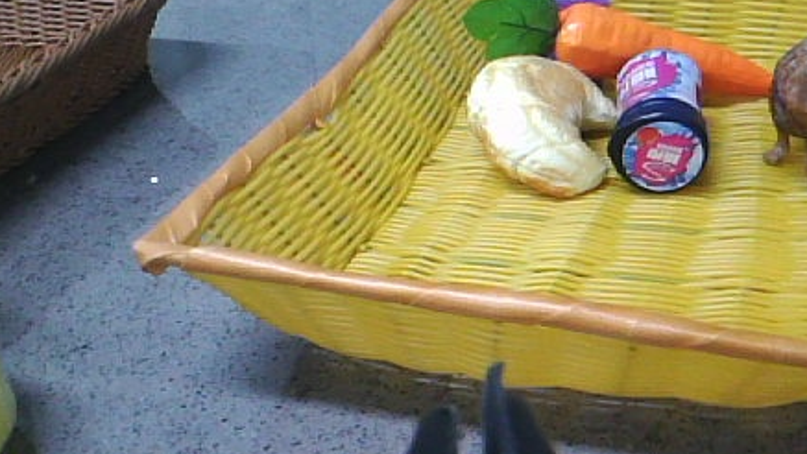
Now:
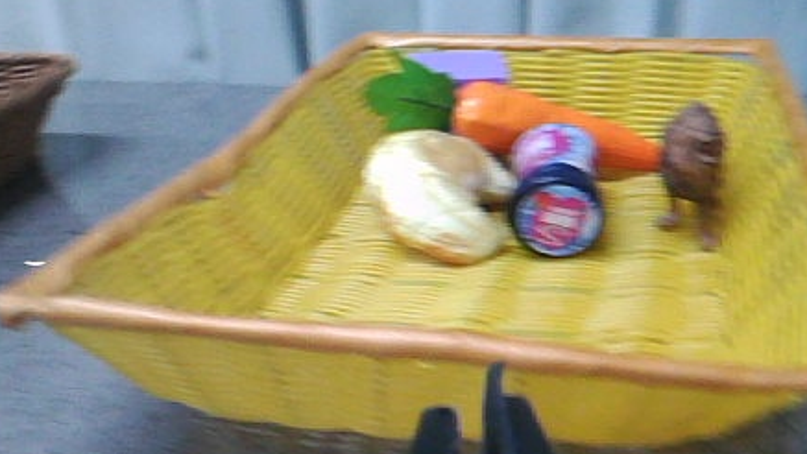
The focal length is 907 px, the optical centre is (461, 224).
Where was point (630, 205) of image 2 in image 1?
[735, 135]
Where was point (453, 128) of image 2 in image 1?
[555, 53]
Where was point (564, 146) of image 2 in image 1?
[669, 77]
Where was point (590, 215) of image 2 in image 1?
[693, 150]
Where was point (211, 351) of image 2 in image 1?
[338, 304]
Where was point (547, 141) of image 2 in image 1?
[651, 69]
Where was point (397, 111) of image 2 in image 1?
[497, 35]
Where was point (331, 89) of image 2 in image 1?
[429, 6]
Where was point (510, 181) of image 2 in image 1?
[611, 109]
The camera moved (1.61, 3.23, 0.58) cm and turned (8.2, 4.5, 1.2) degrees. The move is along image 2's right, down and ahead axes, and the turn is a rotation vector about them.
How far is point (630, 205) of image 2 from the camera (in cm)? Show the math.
In image 1: (735, 135)
Lens distortion: small
With the camera's turn undone = (735, 135) rotated by (-8.2, -4.5, -1.2) degrees = (657, 261)
Parallax in y = 261 − 205 = 56 px
Pixels from centre = 261 − 224 = 37 px
Depth = (focal length × move down − pixels from centre × move ahead) / parallax = (907 × 3.23 − 37 × 0.58) / 56 = (2929.61 − 21.46) / 56 = 2908.15 / 56 = 51.9 cm
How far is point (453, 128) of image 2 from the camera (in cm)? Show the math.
In image 1: (555, 53)
Lens distortion: small
With the camera's turn undone = (555, 53) rotated by (-8.2, -4.5, -1.2) degrees = (480, 184)
Parallax in y = 184 − 128 = 56 px
Pixels from centre = 184 − 224 = -40 px
Depth = (focal length × move down − pixels from centre × move ahead) / parallax = (907 × 3.23 − (-40) × 0.58) / 56 = (2929.61 − (-23.2)) / 56 = 2952.81 / 56 = 52.7 cm
